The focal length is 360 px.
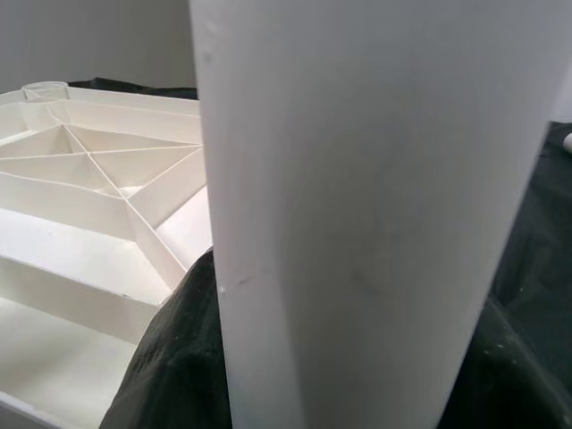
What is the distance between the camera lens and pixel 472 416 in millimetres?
57

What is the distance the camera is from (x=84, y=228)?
0.274 m

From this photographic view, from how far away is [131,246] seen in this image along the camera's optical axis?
26.1 centimetres

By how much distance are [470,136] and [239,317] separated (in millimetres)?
42

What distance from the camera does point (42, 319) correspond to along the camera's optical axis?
0.213 m

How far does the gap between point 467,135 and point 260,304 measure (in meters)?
0.037

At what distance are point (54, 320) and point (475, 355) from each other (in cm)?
23.2

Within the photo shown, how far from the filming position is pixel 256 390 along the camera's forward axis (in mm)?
59

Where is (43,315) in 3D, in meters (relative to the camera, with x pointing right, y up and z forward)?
(-0.145, -0.063, 0.216)

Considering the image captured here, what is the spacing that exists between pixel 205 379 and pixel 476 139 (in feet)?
0.174

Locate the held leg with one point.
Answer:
[375, 205]

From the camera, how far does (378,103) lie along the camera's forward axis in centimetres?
4.5

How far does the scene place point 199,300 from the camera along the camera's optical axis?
64 mm

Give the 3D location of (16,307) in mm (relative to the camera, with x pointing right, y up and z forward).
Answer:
(-163, -60, 219)

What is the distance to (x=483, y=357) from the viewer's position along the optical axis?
5.7 centimetres
